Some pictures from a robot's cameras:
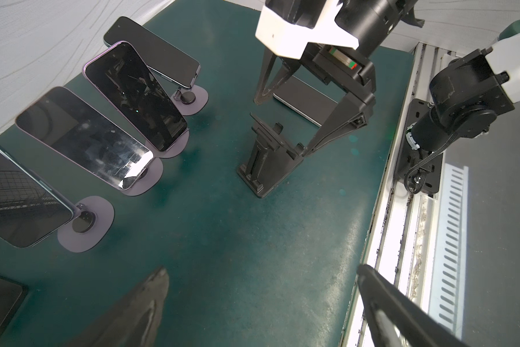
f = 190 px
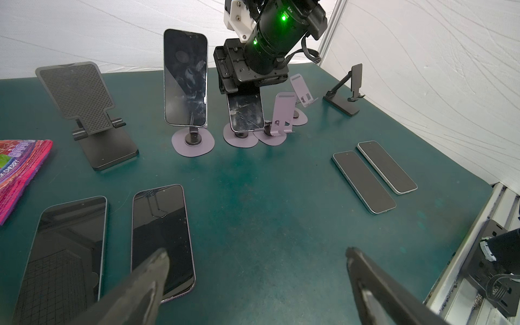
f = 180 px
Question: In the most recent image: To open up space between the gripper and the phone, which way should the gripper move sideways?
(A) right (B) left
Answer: A

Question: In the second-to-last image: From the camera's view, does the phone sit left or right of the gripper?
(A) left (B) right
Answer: A

